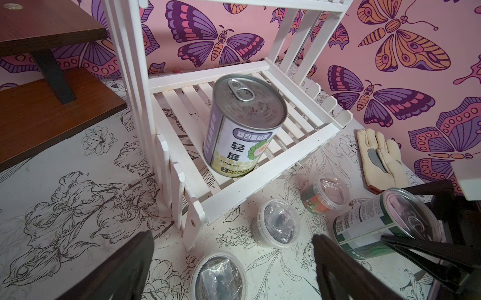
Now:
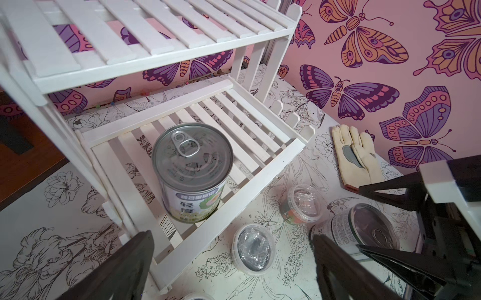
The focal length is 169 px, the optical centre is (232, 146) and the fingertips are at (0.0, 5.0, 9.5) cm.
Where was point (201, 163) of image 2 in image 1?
[257, 109]
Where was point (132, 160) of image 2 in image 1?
[174, 114]
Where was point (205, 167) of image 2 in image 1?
[260, 112]
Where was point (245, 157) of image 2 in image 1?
[280, 131]
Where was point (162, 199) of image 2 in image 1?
[202, 151]
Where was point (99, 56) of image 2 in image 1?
out of view
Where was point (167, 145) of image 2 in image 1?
[225, 89]
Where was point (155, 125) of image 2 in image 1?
[196, 89]
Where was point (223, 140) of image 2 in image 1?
[275, 95]
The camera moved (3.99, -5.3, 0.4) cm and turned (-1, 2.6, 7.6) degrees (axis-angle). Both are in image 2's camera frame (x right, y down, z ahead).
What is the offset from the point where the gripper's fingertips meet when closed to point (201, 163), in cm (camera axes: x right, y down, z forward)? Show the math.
Same point in image 1: (257, 109)
Lens distortion: small
Without the rotation = (257, 109) rotated by (1, -2.6, -7.6) degrees = (244, 104)
Shift in y = 104 − 163 = -59 px
Pixels from centre = 104 − 146 = -42 px
Depth = (focal length × move down − pixels from centre × move ahead) ÷ shift = (169 × (-5.3) − (-42) × 0.4) ÷ (-59) = (-895.7 − (-16.8)) ÷ (-59) = -878.9 ÷ (-59) = 14.9 cm
Right of the camera = (x − centre x) × depth ÷ focal length = (201 − 232) × 14.9 ÷ 169 = -2.7 cm
Down from the camera = (y − centre y) × depth ÷ focal length = (163 − 146) × 14.9 ÷ 169 = 1.5 cm
Offset = (right, down, depth) − fingertips = (-2.7, 1.5, 14.9) − (0.0, 5.0, 9.5) = (-2.7, -3.5, 5.4) cm
Would the fingertips close on that exact spot? no
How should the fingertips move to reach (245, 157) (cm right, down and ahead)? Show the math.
Same point in image 1: (280, 131)
Lens distortion: small
Without the rotation = (280, 131) rotated by (1, -2.6, -7.6) degrees = (269, 123)
Shift in y = 123 − 157 = -34 px
Pixels from centre = 123 − 146 = -23 px
Depth = (focal length × move down − pixels from centre × move ahead) ÷ shift = (169 × (-5.3) − (-23) × 0.4) ÷ (-34) = (-895.7 − (-9.2)) ÷ (-34) = -886.5 ÷ (-34) = 26.1 cm
Right of the camera = (x − centre x) × depth ÷ focal length = (245 − 232) × 26.1 ÷ 169 = 2.0 cm
Down from the camera = (y − centre y) × depth ÷ focal length = (157 − 146) × 26.1 ÷ 169 = 1.7 cm
Offset = (right, down, depth) − fingertips = (2.0, 1.7, 26.1) − (0.0, 5.0, 9.5) = (2.0, -3.3, 16.6) cm
Would the fingertips close on that exact spot? no
